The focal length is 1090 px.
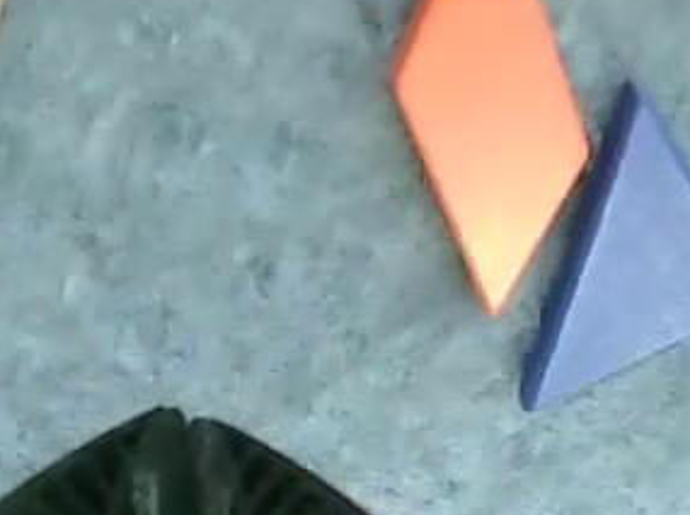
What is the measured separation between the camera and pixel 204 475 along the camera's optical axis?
0.367ft

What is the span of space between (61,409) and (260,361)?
0.040 meters

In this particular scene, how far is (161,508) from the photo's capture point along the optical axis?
0.109m

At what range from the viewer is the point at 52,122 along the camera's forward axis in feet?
0.589

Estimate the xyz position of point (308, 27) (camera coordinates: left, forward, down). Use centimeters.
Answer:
(0.6, 17.4, -3.7)

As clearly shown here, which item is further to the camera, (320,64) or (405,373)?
(405,373)

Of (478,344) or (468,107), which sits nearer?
(468,107)

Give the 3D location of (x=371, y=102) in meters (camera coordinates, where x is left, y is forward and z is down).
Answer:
(-0.004, 0.181, -0.026)

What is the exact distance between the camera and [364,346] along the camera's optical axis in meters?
0.205

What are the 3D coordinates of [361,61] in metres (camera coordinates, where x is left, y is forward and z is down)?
(-0.003, 0.177, -0.032)

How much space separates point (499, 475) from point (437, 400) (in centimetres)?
2.3

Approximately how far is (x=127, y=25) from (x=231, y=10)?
0.017 meters

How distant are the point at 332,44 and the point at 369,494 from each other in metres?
0.094

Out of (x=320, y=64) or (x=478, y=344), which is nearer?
(x=320, y=64)

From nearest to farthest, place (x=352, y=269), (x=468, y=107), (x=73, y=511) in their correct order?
1. (x=73, y=511)
2. (x=468, y=107)
3. (x=352, y=269)

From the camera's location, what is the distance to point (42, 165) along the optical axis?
18.3cm

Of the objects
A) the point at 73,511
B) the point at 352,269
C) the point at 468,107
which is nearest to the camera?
the point at 73,511

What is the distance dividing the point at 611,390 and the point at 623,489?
2.5 cm

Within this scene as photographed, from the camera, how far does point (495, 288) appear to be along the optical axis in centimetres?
19.0

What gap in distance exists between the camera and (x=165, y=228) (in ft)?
0.623

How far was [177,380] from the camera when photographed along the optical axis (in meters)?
0.206

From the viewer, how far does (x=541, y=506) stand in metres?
0.226

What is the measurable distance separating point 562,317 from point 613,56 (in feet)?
0.152
